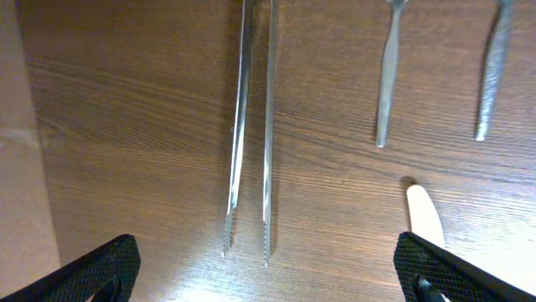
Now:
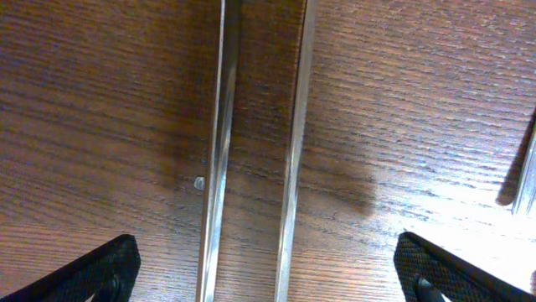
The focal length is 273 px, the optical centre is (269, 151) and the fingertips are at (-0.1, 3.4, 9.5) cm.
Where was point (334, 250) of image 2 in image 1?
[295, 165]
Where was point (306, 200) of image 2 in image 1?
[280, 138]
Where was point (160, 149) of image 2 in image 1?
[218, 114]
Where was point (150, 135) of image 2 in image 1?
[214, 108]
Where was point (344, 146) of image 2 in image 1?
[295, 112]
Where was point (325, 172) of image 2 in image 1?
[288, 124]
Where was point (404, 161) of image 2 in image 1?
[323, 119]
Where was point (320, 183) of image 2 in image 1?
[285, 129]
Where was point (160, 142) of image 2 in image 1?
[218, 111]
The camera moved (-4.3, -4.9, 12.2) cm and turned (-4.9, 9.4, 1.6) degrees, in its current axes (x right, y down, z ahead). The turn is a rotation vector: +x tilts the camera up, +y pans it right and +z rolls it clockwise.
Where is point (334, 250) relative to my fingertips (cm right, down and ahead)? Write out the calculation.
In image 1: (295, 165)
Lens distortion: small
With the camera's turn undone = (295, 165) rotated by (4.9, -9.4, -1.6) degrees = (250, 141)
Shift in y = 141 - 250 = -109 px
Pixels from centre = 141 - 151 = -10 px
Depth = (focal length * move down - pixels from centre * move ahead) / shift = (273 * (-4.9) - (-10) * 12.2) / (-109) = (-1337.7 - (-122)) / (-109) = -1215.7 / (-109) = 11.2 cm
Right of the camera = (x - centre x) * depth / focal length = (334 - 269) * 11.2 / 273 = 2.7 cm
Down from the camera = (y - centre y) * depth / focal length = (250 - 151) * 11.2 / 273 = 4.1 cm
Offset = (right, down, depth) - fingertips = (2.7, 4.1, 11.2) - (-0.1, 3.4, 9.5) = (2.8, 0.7, 1.7) cm
Would the fingertips close on that exact spot? maybe
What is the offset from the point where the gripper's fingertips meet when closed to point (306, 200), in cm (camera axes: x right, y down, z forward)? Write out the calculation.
In image 1: (280, 138)
Lens distortion: small
With the camera's turn undone = (280, 138) rotated by (4.9, -9.4, -1.6) degrees = (234, 115)
Shift in y = 115 - 200 = -85 px
Pixels from centre = 115 - 151 = -36 px
Depth = (focal length * move down - pixels from centre * move ahead) / shift = (273 * (-4.9) - (-36) * 12.2) / (-85) = (-1337.7 - (-439.2)) / (-85) = -898.5 / (-85) = 10.6 cm
Right of the camera = (x - centre x) * depth / focal length = (306 - 269) * 10.6 / 273 = 1.4 cm
Down from the camera = (y - centre y) * depth / focal length = (200 - 151) * 10.6 / 273 = 1.9 cm
Offset = (right, down, depth) - fingertips = (1.4, 1.9, 10.6) - (-0.1, 3.4, 9.5) = (1.5, -1.5, 1.1) cm
Would the fingertips close on that exact spot? no
